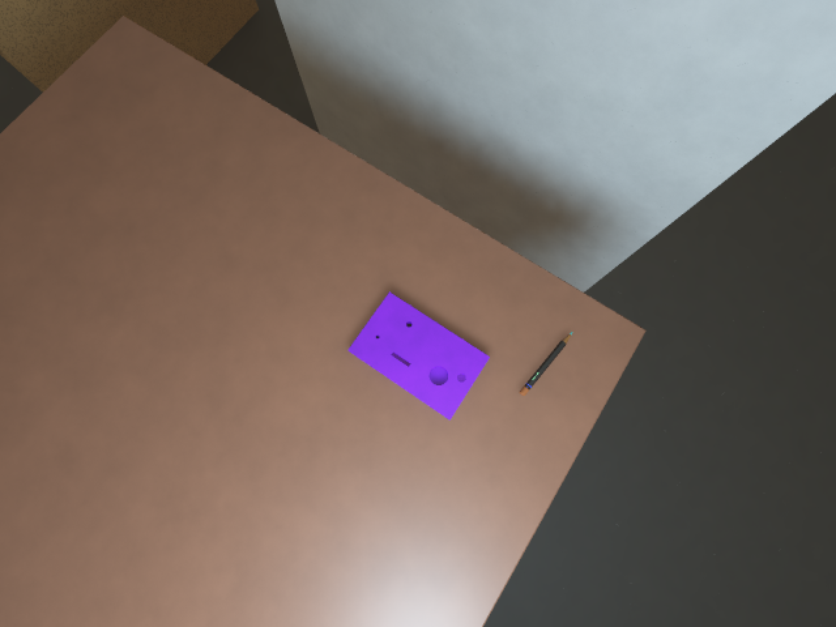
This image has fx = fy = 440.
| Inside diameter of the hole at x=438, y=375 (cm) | 2.4cm |
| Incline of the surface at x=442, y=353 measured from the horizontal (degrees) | 0° |
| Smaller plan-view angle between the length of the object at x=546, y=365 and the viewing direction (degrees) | 41° |
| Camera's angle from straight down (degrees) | 14° |
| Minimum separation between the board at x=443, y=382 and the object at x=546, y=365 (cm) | 5.5cm |
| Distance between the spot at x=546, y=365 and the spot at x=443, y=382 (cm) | 13.6cm |
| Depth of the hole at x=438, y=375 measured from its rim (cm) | 0.9cm |
